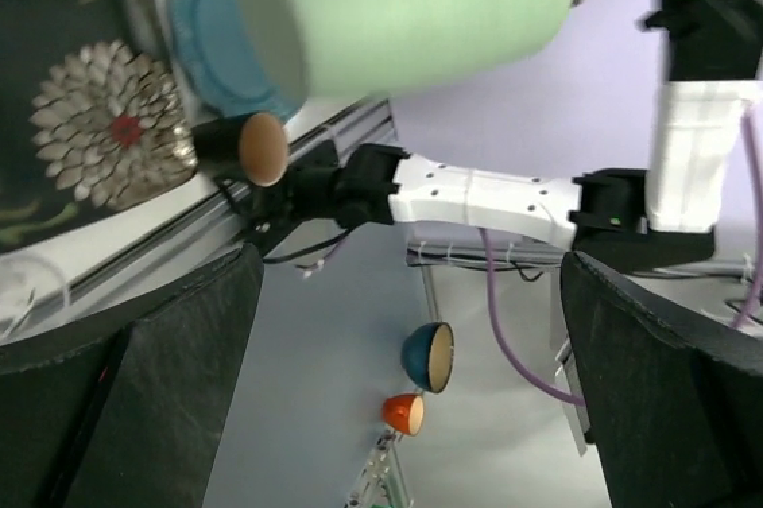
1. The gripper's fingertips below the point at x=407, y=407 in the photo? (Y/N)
N.
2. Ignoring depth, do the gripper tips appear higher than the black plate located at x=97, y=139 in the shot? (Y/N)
N.
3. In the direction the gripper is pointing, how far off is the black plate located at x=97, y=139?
Roughly 21.0 cm.
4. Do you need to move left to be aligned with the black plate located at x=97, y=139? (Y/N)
Y
